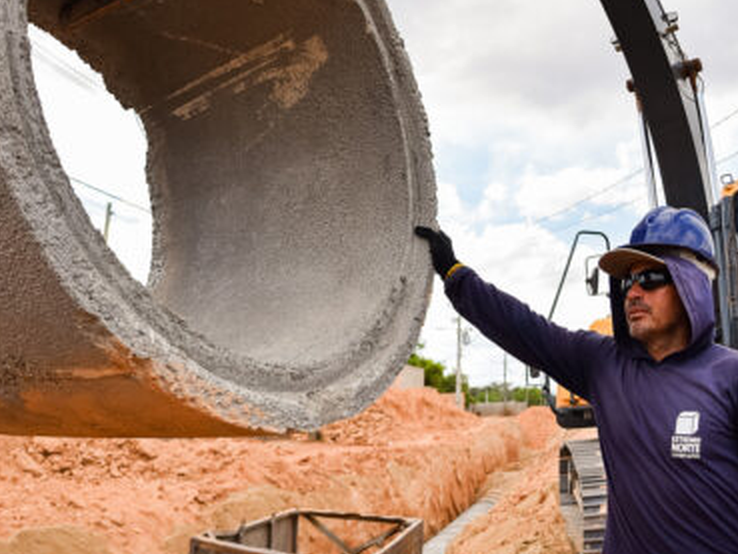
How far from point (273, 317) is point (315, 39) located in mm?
902

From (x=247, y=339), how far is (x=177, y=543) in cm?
891

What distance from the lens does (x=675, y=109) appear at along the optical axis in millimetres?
7167

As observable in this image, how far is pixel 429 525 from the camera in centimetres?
1716

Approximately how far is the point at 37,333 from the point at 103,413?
0.23 metres

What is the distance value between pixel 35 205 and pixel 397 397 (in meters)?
23.1

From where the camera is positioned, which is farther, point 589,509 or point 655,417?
point 589,509

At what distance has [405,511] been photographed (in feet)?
54.3

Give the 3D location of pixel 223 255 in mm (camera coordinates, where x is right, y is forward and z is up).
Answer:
(-504, 3245, 78)

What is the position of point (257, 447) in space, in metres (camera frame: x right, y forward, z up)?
(-1.72, 14.60, -2.58)

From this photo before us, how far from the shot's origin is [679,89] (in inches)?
281

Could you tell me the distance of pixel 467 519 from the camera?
59.3ft

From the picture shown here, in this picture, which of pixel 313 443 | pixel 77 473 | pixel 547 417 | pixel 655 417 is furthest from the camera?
pixel 547 417

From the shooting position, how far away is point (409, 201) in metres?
2.86

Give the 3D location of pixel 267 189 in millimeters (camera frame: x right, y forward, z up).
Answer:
(-348, 3196, 301)

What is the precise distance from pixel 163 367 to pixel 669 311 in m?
1.39

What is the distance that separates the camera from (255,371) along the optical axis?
2.10 meters

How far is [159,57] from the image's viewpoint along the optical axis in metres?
3.26

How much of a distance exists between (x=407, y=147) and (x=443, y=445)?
55.3ft

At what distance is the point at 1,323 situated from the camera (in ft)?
5.95

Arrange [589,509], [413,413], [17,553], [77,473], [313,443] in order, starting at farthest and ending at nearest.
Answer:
[413,413] → [313,443] → [77,473] → [17,553] → [589,509]

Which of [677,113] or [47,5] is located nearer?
[47,5]

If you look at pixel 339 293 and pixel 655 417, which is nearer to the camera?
pixel 655 417
